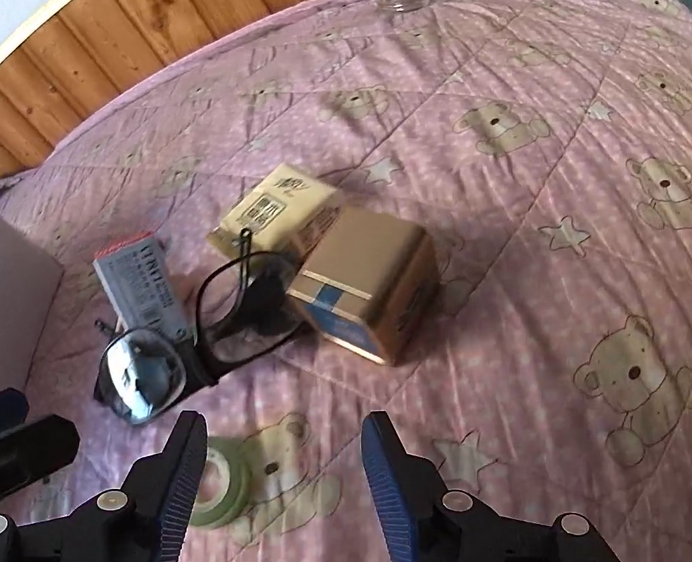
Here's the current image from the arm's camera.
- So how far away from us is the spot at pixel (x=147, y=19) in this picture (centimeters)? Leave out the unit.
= 47.6
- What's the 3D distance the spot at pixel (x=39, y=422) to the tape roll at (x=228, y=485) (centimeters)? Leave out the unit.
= 9.8
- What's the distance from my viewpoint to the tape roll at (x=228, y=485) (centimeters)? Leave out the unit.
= 17.3
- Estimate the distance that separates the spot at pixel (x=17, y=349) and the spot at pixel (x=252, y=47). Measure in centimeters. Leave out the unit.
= 48.1
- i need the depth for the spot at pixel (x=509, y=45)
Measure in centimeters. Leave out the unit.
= 32.2
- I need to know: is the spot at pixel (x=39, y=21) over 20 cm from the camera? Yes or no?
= yes
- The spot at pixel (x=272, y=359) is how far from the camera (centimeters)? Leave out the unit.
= 21.5
